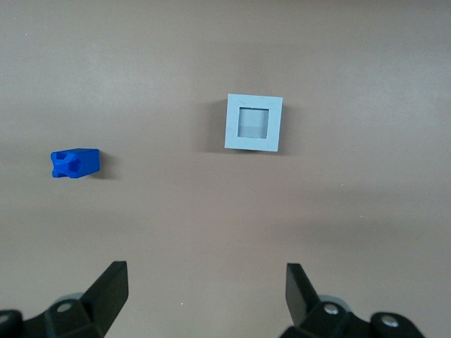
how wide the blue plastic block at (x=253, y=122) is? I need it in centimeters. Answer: 9.1
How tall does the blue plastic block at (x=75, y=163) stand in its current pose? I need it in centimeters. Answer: 8.8
